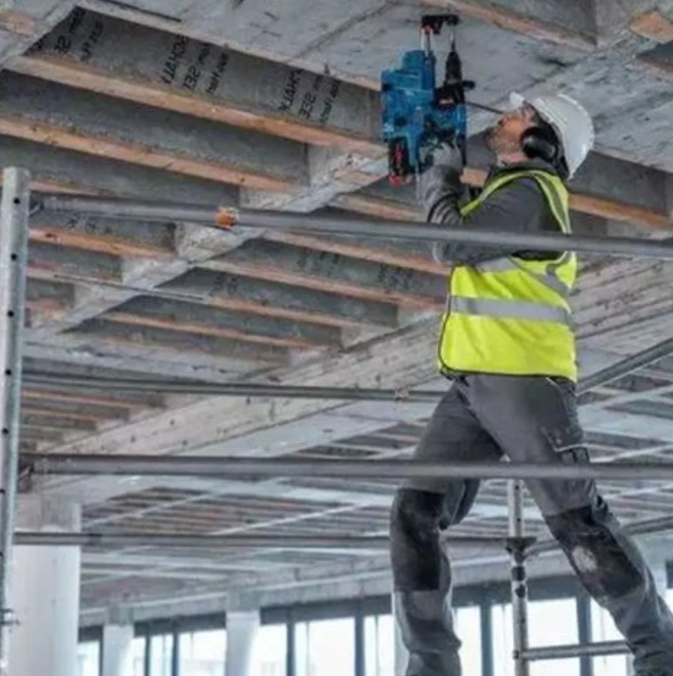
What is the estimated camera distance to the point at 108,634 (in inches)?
820

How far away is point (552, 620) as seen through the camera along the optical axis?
14.6 meters

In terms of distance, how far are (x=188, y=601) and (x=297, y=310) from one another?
14.7m

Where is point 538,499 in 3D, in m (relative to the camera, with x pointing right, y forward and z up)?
(0.47, 3.21, -0.37)

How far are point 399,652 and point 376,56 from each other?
10714mm

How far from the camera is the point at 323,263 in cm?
550

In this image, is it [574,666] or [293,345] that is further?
[574,666]

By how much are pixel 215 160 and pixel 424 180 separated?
4.40ft

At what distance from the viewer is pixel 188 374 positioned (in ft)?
22.6

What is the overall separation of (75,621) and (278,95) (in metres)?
5.06

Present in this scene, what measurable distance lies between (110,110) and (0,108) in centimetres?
35

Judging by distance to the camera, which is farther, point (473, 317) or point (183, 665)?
point (183, 665)

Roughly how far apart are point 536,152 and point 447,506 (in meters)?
0.91

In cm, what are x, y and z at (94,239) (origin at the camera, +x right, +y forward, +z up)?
(-88, 503, 36)

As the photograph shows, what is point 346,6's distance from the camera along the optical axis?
343 centimetres

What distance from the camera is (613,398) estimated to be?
7036 mm

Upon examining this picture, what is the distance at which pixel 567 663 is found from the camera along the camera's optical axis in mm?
14539

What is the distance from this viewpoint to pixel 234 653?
1793 cm

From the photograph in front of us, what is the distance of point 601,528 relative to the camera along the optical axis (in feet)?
10.4

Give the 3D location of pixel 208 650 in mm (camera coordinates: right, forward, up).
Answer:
(-1948, 21085, -4751)

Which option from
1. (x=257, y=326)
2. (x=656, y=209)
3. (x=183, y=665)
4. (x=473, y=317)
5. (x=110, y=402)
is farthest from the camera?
(x=183, y=665)

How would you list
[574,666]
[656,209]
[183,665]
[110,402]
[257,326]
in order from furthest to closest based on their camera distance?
[183,665] > [574,666] > [110,402] > [257,326] > [656,209]

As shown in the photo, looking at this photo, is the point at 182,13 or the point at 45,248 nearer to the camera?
the point at 182,13
